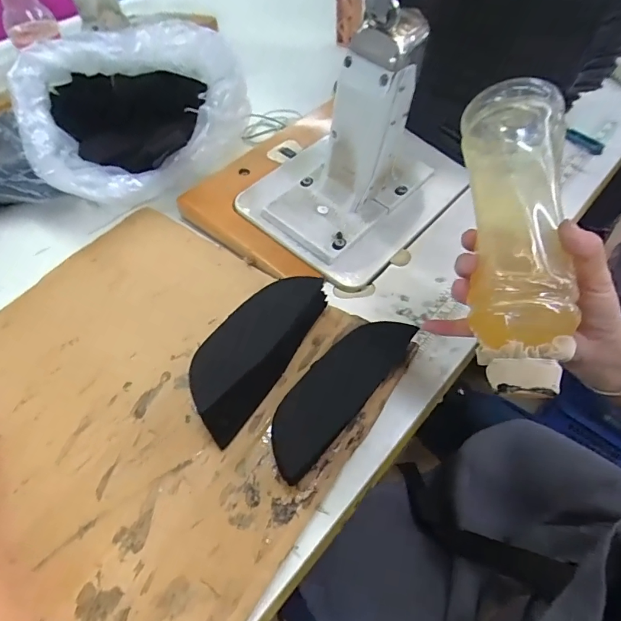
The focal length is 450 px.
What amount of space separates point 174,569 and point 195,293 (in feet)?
0.794

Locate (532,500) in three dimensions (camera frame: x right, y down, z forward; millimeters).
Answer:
(250, 213, 504)

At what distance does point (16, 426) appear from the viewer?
0.359 meters

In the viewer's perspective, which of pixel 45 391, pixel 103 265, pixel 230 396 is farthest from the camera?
pixel 103 265

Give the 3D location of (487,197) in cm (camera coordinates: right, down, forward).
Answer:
(13.6, -8.7, 34.6)

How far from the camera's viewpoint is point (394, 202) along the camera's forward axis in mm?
502

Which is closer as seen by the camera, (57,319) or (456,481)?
(57,319)

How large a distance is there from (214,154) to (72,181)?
0.580ft

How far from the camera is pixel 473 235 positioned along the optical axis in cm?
33.8

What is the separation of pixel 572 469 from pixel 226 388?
1.435 ft

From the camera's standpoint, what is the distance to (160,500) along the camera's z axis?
0.321m

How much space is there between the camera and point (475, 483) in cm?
53.8

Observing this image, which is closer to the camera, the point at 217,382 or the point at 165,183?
the point at 217,382

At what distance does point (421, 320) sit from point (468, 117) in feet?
0.577

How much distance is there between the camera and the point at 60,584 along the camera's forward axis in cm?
29.0

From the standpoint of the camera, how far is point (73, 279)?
455mm

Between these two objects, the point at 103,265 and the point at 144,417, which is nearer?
the point at 144,417

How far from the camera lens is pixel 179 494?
32.3 cm

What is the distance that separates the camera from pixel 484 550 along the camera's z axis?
41.1 cm

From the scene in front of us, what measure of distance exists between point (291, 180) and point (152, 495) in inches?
13.77

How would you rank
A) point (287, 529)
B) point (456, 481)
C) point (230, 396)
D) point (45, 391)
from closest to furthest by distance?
point (287, 529)
point (230, 396)
point (45, 391)
point (456, 481)

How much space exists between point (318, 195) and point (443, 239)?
14.5 cm

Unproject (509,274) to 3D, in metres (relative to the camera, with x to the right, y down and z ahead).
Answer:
(0.125, -0.023, 0.281)
